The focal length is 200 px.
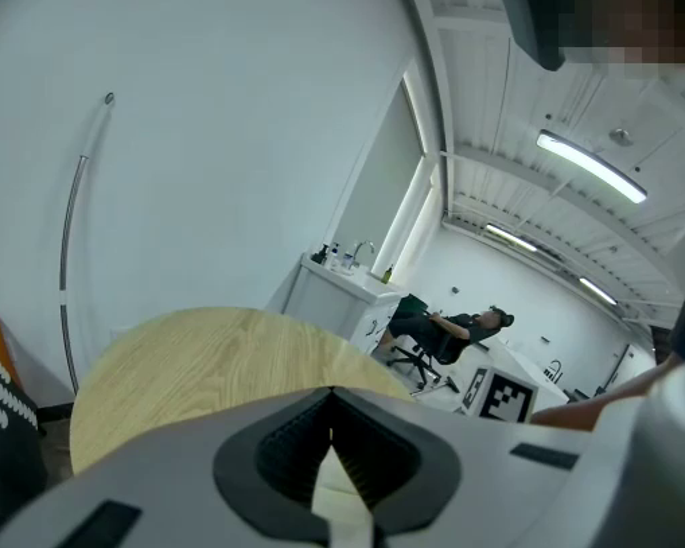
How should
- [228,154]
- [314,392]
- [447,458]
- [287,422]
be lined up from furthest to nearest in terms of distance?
[228,154], [314,392], [287,422], [447,458]

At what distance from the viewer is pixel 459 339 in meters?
1.283

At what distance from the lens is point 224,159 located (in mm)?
482

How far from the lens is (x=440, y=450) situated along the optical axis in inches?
1.92

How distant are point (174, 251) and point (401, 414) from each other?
2.135 feet

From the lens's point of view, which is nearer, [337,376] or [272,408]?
[272,408]

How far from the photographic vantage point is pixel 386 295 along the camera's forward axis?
961mm

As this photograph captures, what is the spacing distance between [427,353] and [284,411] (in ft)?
5.246

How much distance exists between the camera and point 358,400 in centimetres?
8.7

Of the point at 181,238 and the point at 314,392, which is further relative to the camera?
the point at 181,238

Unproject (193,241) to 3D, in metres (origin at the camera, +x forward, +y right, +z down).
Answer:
(0.509, -0.436, -0.102)

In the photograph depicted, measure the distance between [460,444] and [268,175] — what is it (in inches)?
29.76

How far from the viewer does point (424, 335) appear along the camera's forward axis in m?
1.373

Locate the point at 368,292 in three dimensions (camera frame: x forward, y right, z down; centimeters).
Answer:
(84.9, 10.8, 7.8)

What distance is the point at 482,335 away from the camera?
4.319 ft

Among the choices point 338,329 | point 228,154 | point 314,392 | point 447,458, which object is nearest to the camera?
point 447,458

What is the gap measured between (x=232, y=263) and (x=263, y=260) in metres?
0.132

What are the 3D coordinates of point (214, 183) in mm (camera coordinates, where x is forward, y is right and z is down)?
(493, -357, -263)

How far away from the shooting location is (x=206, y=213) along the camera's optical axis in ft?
1.675

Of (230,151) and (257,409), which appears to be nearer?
(257,409)

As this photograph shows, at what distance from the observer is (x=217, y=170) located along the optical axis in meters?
0.482

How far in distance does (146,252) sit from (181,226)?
0.388 feet

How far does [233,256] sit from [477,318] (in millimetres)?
1623
